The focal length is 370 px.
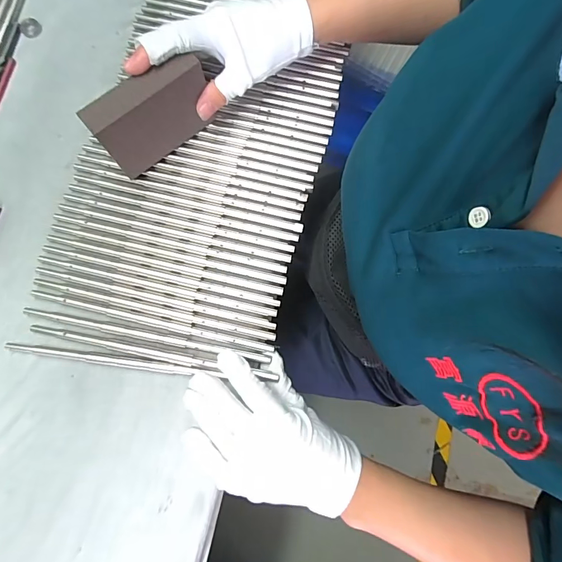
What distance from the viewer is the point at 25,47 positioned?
366 millimetres

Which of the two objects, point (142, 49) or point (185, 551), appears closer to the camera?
point (142, 49)

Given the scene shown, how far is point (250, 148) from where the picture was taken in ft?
1.132

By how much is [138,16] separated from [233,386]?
0.370m

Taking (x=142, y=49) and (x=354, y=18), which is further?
(x=354, y=18)

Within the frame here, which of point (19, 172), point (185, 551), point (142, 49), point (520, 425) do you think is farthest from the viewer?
point (19, 172)

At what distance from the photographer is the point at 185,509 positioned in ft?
0.993

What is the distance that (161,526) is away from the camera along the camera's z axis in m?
0.301

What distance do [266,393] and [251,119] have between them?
24.8cm

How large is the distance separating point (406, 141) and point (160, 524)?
0.331 m

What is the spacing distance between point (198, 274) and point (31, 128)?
0.712 ft

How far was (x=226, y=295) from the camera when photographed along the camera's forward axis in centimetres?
32.6

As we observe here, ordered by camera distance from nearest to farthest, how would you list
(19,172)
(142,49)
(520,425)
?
(520,425) → (142,49) → (19,172)

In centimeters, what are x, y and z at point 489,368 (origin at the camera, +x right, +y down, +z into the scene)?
(10.8, 4.5, 19.2)

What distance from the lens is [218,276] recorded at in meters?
0.329

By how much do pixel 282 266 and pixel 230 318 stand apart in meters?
0.064

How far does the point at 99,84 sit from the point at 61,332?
24.2 cm

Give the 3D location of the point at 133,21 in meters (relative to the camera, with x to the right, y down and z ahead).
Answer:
(-0.148, -0.260, 0.366)

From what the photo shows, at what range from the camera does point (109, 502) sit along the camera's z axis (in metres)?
0.305

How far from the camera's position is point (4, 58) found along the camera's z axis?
36.2 cm

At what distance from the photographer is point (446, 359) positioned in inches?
8.25

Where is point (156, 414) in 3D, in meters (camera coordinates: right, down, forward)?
(-0.103, 0.110, 0.316)

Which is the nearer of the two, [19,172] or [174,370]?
[174,370]
